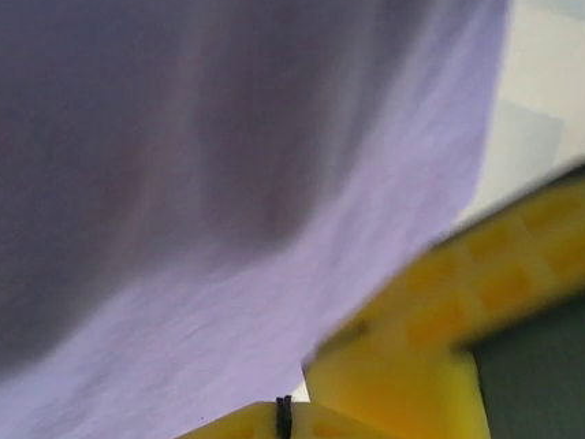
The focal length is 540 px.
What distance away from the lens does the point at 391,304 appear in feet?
0.318

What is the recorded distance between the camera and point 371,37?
0.137 metres

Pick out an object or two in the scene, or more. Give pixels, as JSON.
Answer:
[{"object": "lavender t-shirt", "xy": [85, 356]}]

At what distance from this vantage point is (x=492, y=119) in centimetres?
24.1

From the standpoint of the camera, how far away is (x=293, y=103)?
0.411ft

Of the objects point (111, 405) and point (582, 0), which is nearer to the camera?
point (111, 405)

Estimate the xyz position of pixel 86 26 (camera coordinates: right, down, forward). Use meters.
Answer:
(-0.032, -0.030, 0.083)

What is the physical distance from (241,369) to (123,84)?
110mm

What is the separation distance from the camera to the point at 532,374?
69 millimetres

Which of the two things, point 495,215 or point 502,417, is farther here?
point 495,215

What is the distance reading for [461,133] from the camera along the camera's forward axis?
0.705 feet

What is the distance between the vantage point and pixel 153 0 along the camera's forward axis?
0.089 metres

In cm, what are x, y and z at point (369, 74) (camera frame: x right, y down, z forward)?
(2.0, -3.8, 14.4)

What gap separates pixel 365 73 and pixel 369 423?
9.1cm

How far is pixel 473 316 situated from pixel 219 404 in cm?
11.9

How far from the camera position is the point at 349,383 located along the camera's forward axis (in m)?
0.088

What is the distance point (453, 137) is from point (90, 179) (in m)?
0.154

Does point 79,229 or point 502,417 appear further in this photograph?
point 79,229
